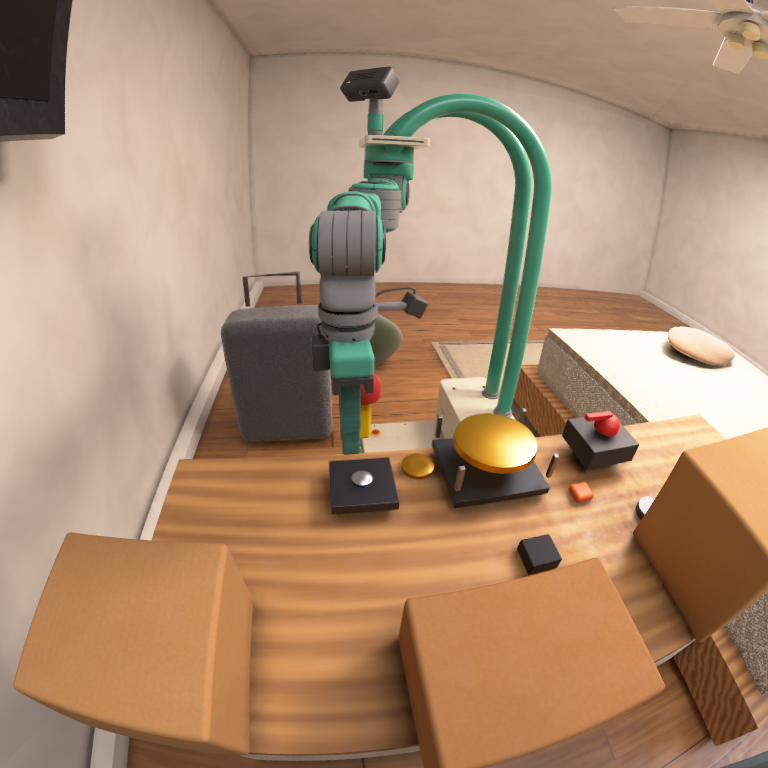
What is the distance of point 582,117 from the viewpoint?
355.4cm

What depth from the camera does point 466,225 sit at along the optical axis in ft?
13.805

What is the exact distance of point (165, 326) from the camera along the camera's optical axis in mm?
1738

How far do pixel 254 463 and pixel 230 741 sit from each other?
1.846 ft

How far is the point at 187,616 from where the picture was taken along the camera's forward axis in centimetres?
32.9

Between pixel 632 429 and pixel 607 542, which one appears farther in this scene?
pixel 632 429

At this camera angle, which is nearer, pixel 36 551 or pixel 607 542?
pixel 607 542

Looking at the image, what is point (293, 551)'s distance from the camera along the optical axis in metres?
0.593

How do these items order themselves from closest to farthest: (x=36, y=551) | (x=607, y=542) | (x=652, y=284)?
(x=607, y=542) → (x=36, y=551) → (x=652, y=284)

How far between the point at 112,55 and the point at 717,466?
2.128 m

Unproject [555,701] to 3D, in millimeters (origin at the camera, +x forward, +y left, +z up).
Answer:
(280, -180, -333)

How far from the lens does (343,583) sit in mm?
547

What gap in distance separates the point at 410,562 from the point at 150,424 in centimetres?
146.0

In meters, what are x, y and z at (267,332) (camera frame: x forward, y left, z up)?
(1.621, 0.508, 0.225)

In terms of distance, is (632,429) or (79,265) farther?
(79,265)

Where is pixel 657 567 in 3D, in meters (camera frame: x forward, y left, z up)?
(0.521, -0.496, -0.333)

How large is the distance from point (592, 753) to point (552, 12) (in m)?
3.862

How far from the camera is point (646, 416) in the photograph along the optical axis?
1.295 metres

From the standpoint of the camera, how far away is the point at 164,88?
132.5cm

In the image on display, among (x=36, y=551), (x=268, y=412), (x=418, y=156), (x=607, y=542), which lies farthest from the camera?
(x=418, y=156)

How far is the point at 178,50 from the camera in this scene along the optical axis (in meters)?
1.340

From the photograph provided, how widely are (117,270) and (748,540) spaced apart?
6.301ft

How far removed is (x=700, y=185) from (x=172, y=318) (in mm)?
6018
